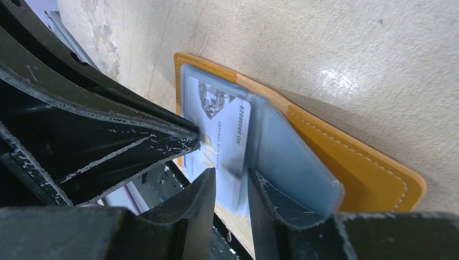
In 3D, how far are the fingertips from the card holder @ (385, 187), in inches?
The gap is 3.3 inches.
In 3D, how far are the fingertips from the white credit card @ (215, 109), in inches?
The gap is 1.6 inches.
